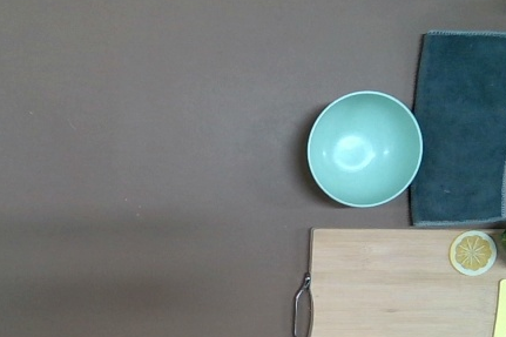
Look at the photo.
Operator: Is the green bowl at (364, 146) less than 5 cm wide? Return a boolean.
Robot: false
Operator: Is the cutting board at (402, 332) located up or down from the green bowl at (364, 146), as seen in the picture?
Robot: down
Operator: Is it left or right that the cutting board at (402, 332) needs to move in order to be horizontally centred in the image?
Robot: left
